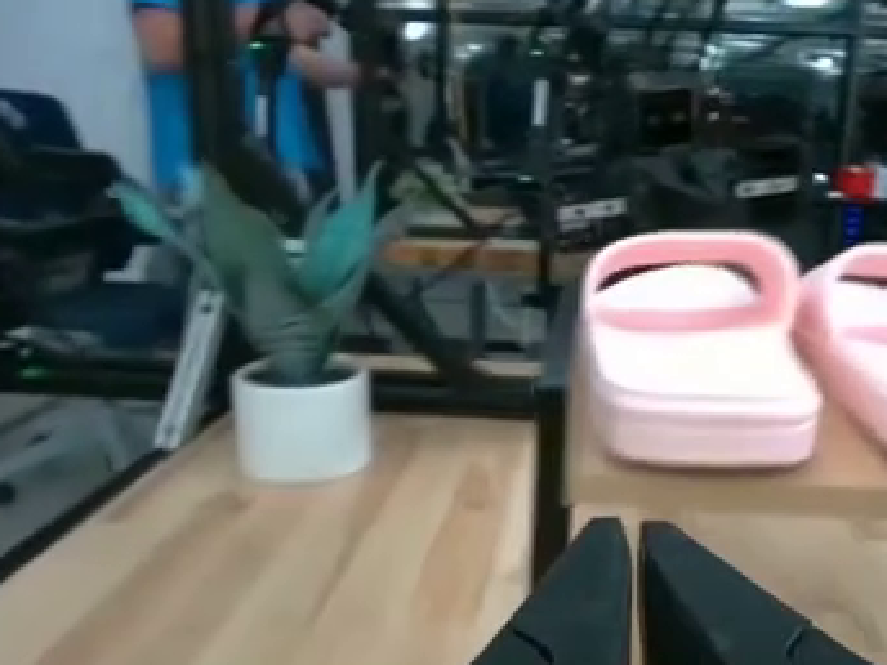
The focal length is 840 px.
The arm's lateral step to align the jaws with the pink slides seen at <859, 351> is one hundred nine millimetres to the right.
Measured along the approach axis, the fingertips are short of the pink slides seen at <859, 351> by two hundred thirty-eight millimetres.
